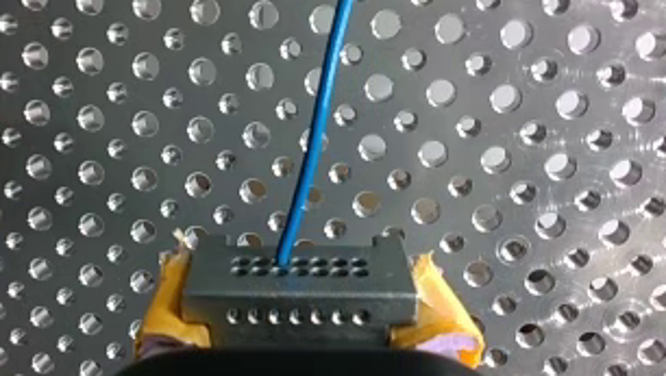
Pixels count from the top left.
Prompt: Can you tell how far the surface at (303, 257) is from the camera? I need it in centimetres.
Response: 12.4 cm.

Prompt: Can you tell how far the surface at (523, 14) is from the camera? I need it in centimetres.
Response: 20.8 cm.

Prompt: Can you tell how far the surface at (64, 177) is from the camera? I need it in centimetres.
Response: 23.4 cm.

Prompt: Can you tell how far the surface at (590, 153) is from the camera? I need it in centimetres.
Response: 21.6 cm.

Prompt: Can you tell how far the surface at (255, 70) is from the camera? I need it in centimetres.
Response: 21.9 cm.

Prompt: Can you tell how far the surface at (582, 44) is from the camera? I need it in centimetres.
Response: 20.9 cm.

